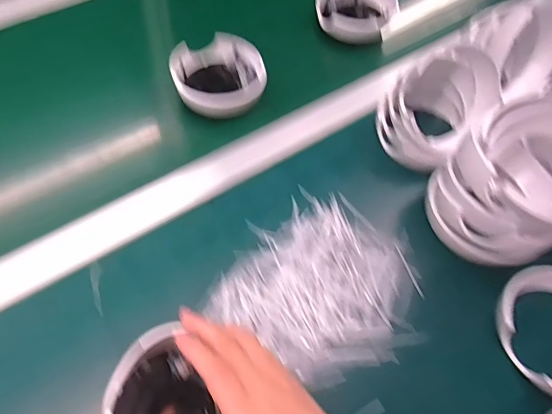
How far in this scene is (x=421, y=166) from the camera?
491mm

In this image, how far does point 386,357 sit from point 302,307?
0.278ft

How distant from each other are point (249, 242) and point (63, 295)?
190 mm

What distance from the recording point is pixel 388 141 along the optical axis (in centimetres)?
51.5

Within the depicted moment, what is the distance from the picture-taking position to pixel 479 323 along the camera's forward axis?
0.434 m

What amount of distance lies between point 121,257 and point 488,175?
1.171 ft

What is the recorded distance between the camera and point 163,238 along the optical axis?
0.436 meters

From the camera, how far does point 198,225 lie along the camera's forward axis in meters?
0.447

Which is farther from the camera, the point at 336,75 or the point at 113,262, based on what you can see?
the point at 336,75

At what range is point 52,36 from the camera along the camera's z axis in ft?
2.120

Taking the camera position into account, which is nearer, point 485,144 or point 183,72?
point 485,144

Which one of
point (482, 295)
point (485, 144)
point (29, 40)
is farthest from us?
point (29, 40)

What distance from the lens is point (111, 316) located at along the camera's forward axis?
0.381 m

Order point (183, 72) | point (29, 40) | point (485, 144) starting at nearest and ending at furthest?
point (485, 144) → point (183, 72) → point (29, 40)

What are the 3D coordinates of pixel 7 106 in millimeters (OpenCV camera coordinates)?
(-436, -162, 609)

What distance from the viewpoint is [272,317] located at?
0.396 metres

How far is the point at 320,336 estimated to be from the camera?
396mm

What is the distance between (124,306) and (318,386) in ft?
0.630

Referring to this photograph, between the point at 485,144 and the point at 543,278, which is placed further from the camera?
the point at 543,278

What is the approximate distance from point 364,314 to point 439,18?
0.515 meters

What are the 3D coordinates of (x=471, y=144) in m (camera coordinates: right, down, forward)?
(0.177, -0.059, 0.406)

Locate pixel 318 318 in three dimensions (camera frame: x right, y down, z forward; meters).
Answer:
(0.037, 0.104, 0.402)

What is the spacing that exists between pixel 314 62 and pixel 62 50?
1.400ft
